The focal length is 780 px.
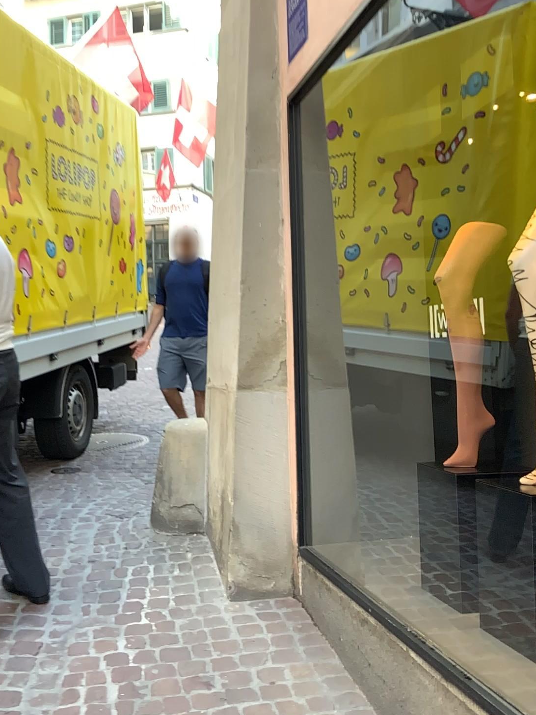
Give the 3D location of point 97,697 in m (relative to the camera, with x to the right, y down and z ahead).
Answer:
(-0.52, 1.04, 2.41)

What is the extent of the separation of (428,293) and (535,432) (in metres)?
1.24

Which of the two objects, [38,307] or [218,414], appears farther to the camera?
[38,307]

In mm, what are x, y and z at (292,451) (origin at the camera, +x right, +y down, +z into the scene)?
(97, 375, 3151)

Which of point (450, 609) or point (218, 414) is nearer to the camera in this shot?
point (450, 609)

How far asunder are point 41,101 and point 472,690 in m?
4.29

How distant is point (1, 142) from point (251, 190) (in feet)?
5.69

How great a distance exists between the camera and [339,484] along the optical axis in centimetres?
310

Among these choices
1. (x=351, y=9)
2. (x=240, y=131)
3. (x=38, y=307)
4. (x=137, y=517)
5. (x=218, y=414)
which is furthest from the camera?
(x=38, y=307)

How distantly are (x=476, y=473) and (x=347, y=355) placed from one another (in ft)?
2.94

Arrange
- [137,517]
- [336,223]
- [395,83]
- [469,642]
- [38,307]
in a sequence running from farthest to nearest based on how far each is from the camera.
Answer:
[38,307], [137,517], [336,223], [395,83], [469,642]

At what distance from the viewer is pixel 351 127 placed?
3.20 metres

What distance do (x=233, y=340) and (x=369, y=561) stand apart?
1.17 m

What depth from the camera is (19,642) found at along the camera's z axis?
2.75 meters

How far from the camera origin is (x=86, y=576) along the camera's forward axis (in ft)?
10.8

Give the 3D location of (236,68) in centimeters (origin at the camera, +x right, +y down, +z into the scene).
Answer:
(-14, -131, 350)

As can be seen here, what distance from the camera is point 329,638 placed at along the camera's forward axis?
2731 mm

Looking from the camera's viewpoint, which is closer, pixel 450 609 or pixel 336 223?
pixel 450 609

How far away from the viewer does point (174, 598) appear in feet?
10.2

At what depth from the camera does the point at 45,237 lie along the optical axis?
4.81 metres

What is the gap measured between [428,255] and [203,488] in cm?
149

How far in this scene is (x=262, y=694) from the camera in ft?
7.95

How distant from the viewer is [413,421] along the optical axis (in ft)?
10.6
